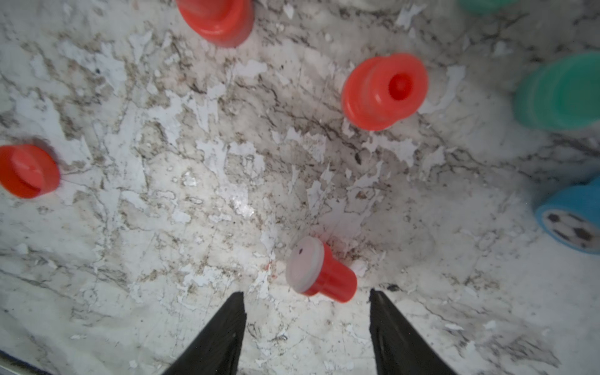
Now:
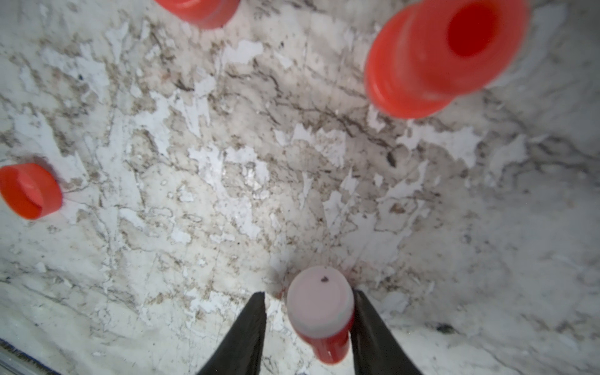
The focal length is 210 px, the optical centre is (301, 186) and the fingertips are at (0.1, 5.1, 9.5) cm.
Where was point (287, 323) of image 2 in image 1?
[272, 291]
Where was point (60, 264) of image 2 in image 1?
[46, 245]
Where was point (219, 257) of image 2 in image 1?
[215, 235]
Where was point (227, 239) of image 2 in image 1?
[225, 219]
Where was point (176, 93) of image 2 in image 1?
[189, 94]
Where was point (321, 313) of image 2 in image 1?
[302, 272]
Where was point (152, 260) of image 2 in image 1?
[150, 238]
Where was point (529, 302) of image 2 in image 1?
[447, 264]
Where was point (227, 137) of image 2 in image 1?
[232, 133]
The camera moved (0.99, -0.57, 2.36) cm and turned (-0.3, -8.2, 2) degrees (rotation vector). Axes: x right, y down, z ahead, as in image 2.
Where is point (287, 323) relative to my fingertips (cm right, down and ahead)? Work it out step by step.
In image 1: (272, 291)
Lens distortion: small
Without the rotation = (272, 291) rotated by (0.3, 8.2, -2) degrees = (306, 289)
Shift in y = 289 - 323 = -34 px
Pixels from centre = 289 - 186 = 103 px
Depth = (focal length · move down - pixels from centre · move ahead) / shift = (210 · (-0.57) - 103 · 2.36) / (-34) = (-119.7 - 243.08) / (-34) = -362.78 / (-34) = 10.7 cm
Right of the camera ≈ -0.7 cm
Down from the camera ≈ 6.5 cm
From the fingertips = (right, down, depth) - fingertips = (-0.7, 6.5, 10.7) - (0.1, 5.1, 9.5) = (-0.8, 1.4, 1.2) cm
Between the fingers? no
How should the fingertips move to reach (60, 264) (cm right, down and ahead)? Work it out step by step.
In image 1: (46, 245)
Lens distortion: small
Without the rotation = (46, 245) rotated by (0.3, 8.2, -2) degrees = (112, 243)
Shift in x = 112 - 60 = 52 px
Pixels from centre = 112 - 301 = -189 px
Depth = (focal length · move right - pixels from centre · move ahead) / shift = (210 · 0.99 - (-189) · 2.36) / 52 = (207.9 - (-446.04)) / 52 = 653.94 / 52 = 12.6 cm
Right of the camera ≈ -14.5 cm
Down from the camera ≈ 4.4 cm
From the fingertips = (right, down, depth) - fingertips = (-14.5, 4.4, 12.6) - (0.1, 5.1, 9.5) = (-14.6, -0.7, 3.1) cm
Between the fingers? no
